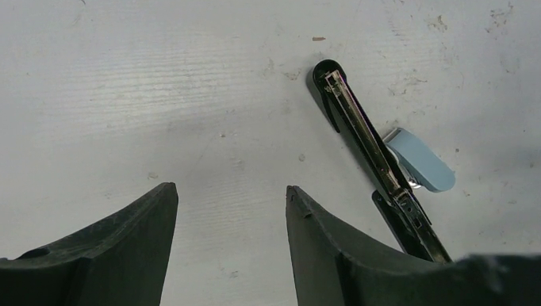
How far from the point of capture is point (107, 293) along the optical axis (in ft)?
0.235

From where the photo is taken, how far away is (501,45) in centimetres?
36.5

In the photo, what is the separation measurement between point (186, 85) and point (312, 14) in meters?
0.130

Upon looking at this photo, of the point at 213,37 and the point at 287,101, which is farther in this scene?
the point at 287,101

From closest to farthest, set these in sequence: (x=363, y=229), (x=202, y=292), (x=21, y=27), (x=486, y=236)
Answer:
(x=21, y=27) → (x=202, y=292) → (x=363, y=229) → (x=486, y=236)

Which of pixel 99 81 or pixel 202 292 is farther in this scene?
pixel 202 292

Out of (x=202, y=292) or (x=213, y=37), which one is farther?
(x=202, y=292)

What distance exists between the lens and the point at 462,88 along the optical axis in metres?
0.359

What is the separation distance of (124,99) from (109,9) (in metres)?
0.074

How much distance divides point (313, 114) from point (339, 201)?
0.292ft

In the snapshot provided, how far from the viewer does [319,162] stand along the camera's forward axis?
331 mm

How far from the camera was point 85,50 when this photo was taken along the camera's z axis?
10.63 inches

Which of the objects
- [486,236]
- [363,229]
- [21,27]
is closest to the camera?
[21,27]

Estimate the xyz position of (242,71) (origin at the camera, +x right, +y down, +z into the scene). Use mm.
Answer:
(-25, -72, 304)

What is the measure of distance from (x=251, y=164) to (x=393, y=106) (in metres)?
0.150

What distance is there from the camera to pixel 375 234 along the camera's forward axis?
0.354 metres

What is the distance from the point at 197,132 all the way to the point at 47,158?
0.127 meters

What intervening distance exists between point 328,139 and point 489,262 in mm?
299

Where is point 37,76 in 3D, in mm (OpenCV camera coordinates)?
(-190, -63, 263)

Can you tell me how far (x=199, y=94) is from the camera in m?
0.297

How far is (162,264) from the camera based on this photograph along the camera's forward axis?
0.119m

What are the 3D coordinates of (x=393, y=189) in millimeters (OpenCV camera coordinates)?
(112, 34, 324)

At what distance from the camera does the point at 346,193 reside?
341mm
